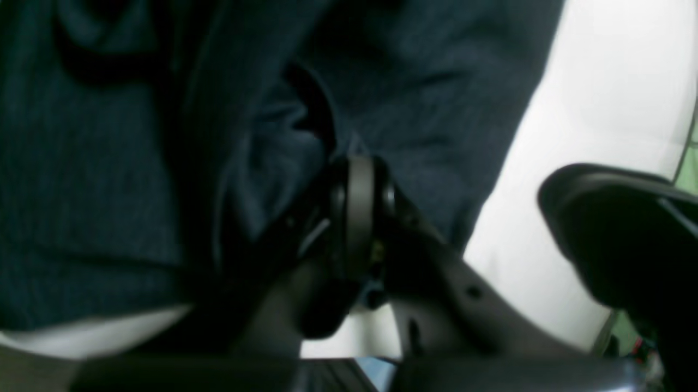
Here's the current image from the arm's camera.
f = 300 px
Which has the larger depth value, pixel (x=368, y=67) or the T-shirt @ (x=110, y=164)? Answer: Pixel (x=368, y=67)
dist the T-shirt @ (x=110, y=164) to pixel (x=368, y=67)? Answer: 10.6 cm
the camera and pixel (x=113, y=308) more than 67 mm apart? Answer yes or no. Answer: Yes
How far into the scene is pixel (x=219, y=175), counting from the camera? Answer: 10.8 cm
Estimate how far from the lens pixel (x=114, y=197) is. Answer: 10.0 cm
